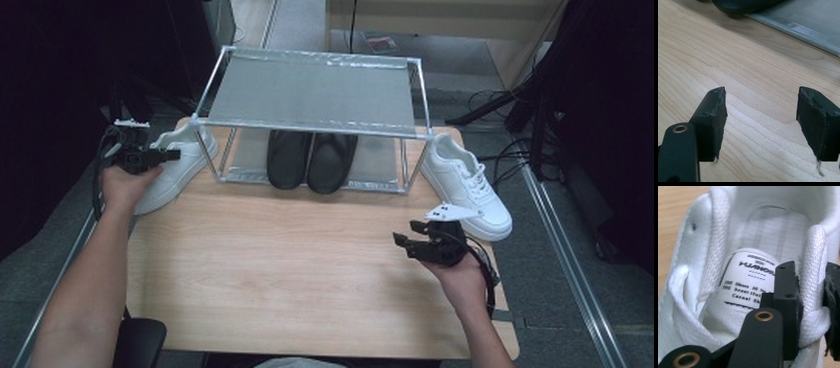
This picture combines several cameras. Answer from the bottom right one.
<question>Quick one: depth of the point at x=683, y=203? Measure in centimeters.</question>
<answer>21.9 cm</answer>
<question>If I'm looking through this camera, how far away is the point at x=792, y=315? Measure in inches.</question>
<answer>3.1 in</answer>
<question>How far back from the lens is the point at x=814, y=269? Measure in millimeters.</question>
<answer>91 mm</answer>
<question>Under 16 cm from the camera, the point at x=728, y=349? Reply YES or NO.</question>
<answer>YES</answer>
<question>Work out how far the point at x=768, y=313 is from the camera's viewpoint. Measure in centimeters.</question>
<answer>7.5 cm</answer>
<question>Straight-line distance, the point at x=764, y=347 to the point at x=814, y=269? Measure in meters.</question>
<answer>0.044 m</answer>
